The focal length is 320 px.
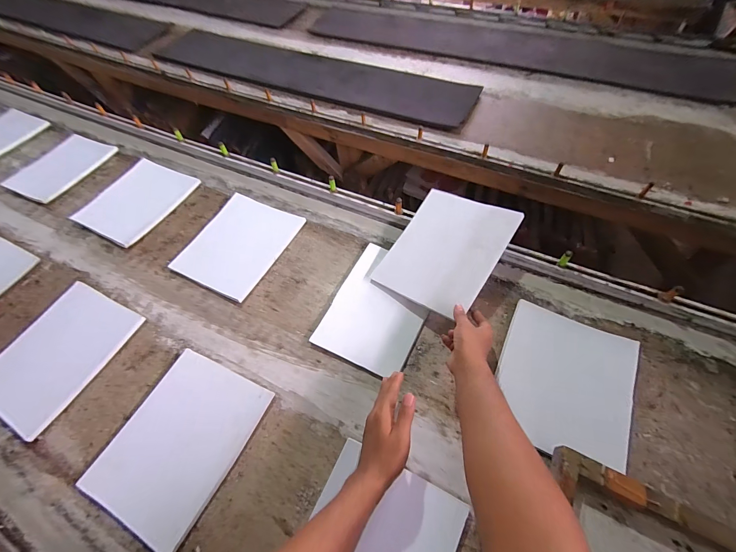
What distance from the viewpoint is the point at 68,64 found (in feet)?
4.783

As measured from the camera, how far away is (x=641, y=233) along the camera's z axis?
91.2 cm

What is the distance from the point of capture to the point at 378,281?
0.718 meters

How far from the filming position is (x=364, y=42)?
1389 mm

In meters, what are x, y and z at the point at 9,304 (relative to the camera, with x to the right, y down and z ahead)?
(-0.805, 0.065, 0.726)

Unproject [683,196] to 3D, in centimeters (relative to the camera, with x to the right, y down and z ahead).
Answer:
(82.6, -20.9, 84.7)

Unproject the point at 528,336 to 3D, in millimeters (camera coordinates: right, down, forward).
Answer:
(301, 112, 605)

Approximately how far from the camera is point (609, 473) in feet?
1.537

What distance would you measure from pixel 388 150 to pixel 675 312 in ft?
2.838

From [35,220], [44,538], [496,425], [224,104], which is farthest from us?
[224,104]

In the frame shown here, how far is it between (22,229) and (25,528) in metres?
0.713

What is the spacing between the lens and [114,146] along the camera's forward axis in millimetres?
1003

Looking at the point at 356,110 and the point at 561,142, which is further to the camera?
the point at 356,110

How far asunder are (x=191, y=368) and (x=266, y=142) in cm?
142.0

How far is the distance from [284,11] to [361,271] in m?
1.557

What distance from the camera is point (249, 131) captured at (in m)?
1.666

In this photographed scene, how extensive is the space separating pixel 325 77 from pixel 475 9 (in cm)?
74.2

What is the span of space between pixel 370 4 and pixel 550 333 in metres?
1.676

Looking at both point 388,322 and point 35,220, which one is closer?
point 388,322

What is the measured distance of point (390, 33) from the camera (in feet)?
4.605

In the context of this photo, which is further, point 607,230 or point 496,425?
point 607,230

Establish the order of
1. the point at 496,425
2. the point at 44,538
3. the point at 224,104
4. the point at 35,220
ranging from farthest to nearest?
the point at 224,104
the point at 35,220
the point at 44,538
the point at 496,425

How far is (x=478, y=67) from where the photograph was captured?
1.223 m
